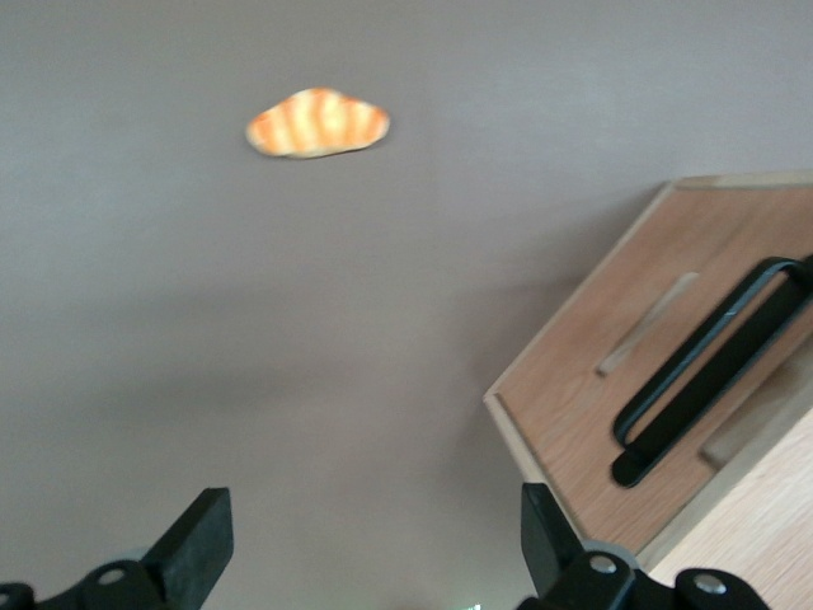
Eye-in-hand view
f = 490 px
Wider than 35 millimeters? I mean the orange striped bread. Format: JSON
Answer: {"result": true}
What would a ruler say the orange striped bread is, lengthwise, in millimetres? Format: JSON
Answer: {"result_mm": 141}
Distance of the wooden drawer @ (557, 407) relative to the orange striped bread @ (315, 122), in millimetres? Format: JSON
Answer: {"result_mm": 367}
